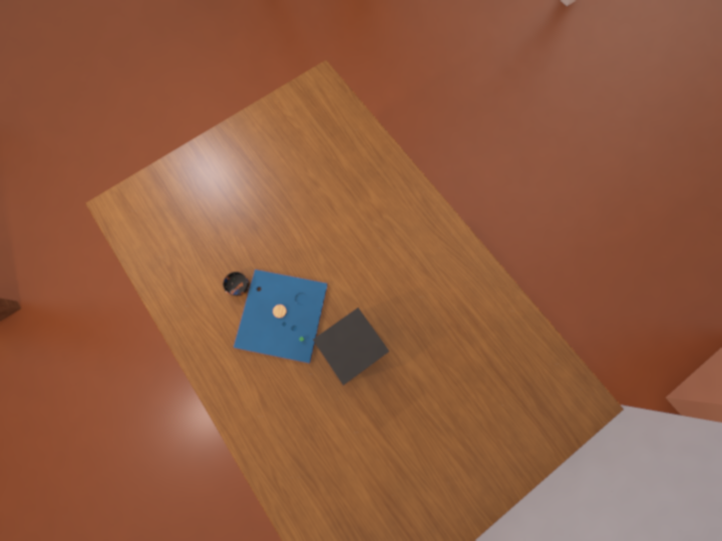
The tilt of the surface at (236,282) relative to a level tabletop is 1 deg.
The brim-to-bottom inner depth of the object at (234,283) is 2 cm.
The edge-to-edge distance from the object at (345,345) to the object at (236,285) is 21 cm.
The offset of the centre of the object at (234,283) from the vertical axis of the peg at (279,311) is 12 cm.
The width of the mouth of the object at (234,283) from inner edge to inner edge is 5 cm.
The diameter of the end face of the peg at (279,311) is 3 cm.
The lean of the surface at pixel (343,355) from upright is 90 deg.
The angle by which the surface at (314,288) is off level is 0 deg.
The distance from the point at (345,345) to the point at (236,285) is 31 cm.
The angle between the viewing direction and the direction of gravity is 14 deg.
